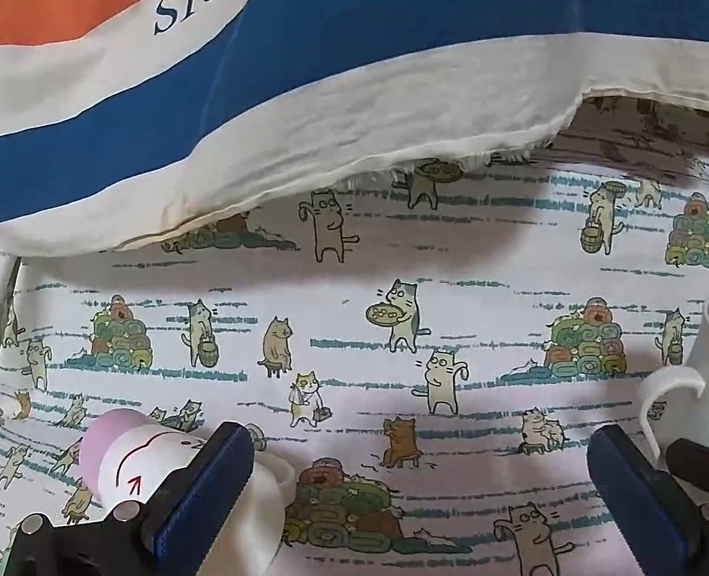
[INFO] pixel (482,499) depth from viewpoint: 19.1 cm
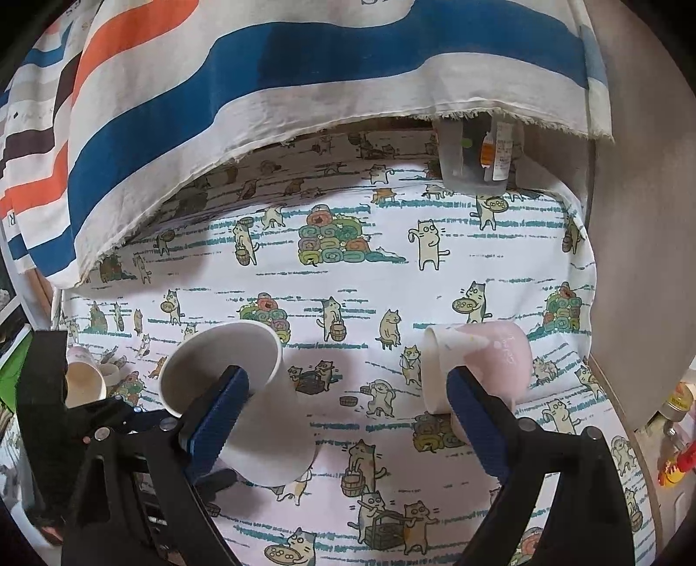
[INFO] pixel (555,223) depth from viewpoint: 22.4 cm
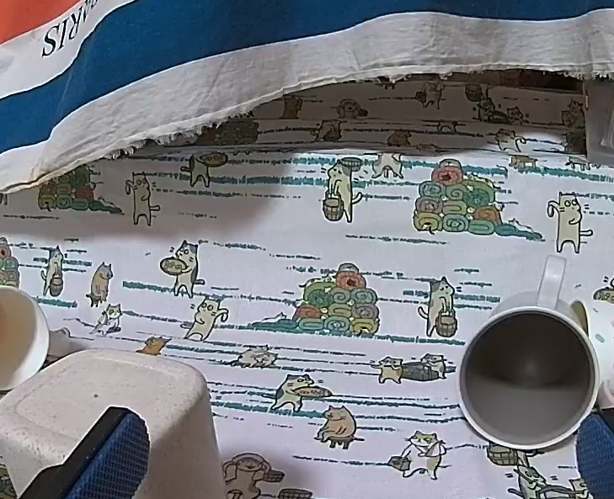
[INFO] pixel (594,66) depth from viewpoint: 34.1 cm
